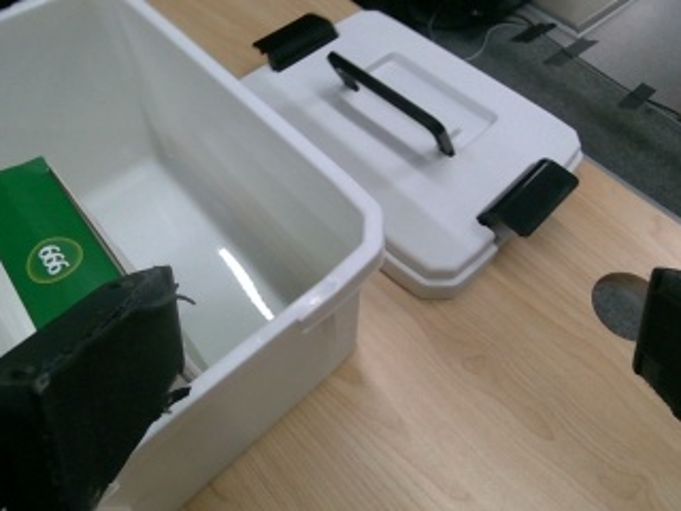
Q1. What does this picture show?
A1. A black gripper is over a wooden table holding an uncovered white plastic bin with a green box inside, next to a white lid with a black handle and latches.

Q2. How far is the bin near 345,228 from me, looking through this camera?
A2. 19.7 centimetres.

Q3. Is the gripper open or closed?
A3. The gripper is open.

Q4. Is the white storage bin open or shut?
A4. Open

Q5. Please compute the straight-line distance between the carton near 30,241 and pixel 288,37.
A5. 27.8 centimetres.

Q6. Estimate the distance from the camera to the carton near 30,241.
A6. 16.9 centimetres.

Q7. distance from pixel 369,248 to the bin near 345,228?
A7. 2.9 centimetres.

